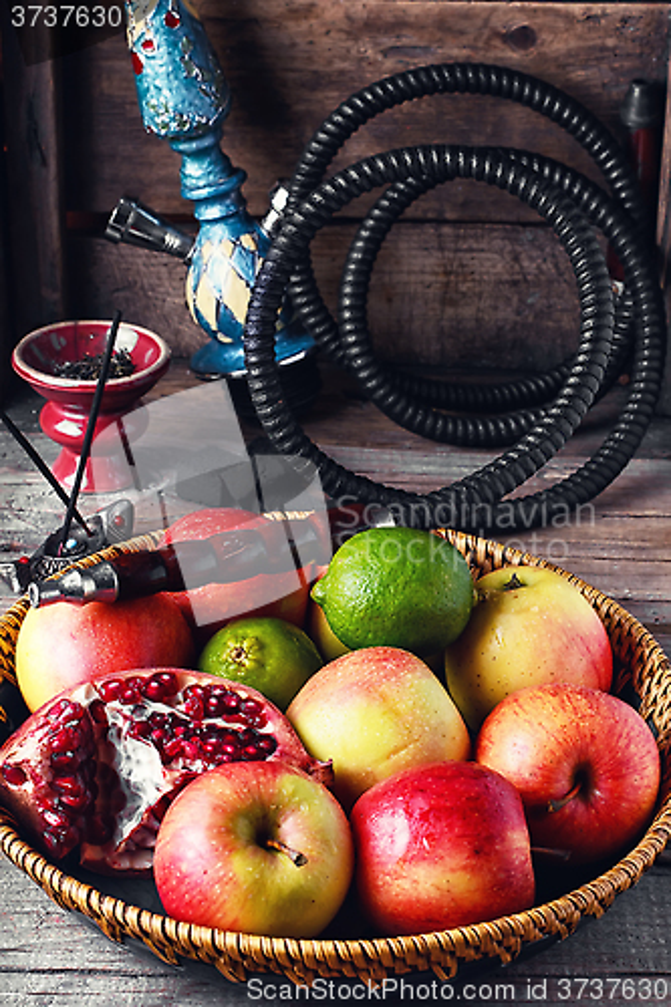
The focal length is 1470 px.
From where the picture was taken, the green apple at (x=524, y=641) is about 626 mm away.
Relative to the camera, the green lime at (x=395, y=591) is deeper than the apple at (x=254, y=852) by 98 mm.
As for the spot at (x=186, y=818) and the spot at (x=142, y=43), the farther away is the spot at (x=142, y=43).
